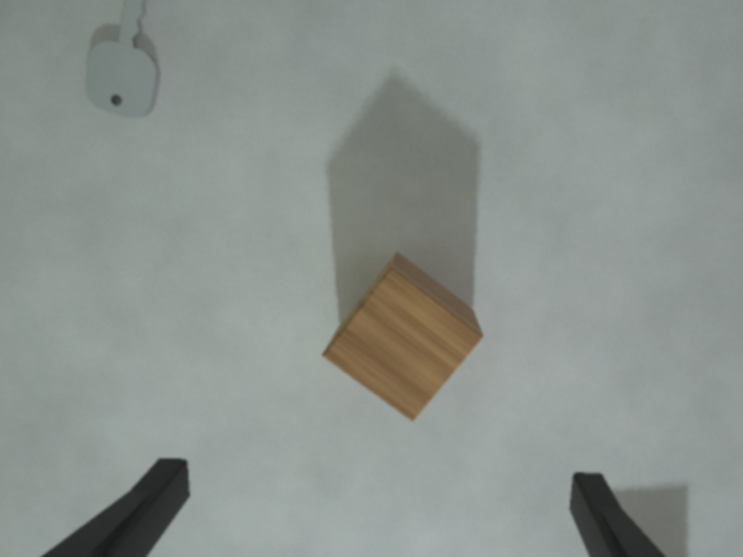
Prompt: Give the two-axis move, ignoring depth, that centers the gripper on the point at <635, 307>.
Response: You'd go 92 mm to the right and 24 mm up.

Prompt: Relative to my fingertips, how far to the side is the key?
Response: 94 mm to the left or so.

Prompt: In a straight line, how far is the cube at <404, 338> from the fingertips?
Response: The fingertips are 50 mm from the cube at <404, 338>.

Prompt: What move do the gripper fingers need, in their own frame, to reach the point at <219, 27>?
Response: 62 mm to the left, 125 mm up and 84 mm forward in the hand's frame.

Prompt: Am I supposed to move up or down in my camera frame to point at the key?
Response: Up in the wrist-cam view.

